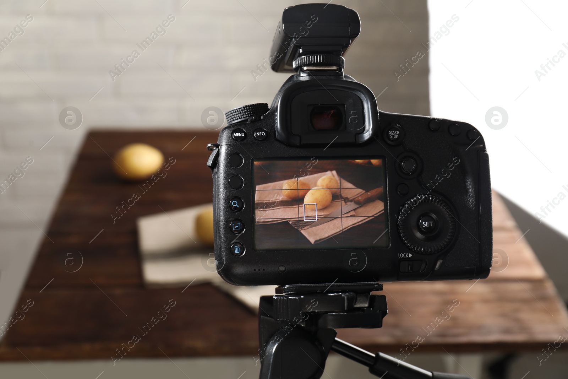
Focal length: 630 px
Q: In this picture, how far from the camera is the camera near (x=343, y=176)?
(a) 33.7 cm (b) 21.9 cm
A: (a) 33.7 cm
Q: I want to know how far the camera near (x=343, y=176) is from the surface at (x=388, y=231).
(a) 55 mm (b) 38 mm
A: (b) 38 mm
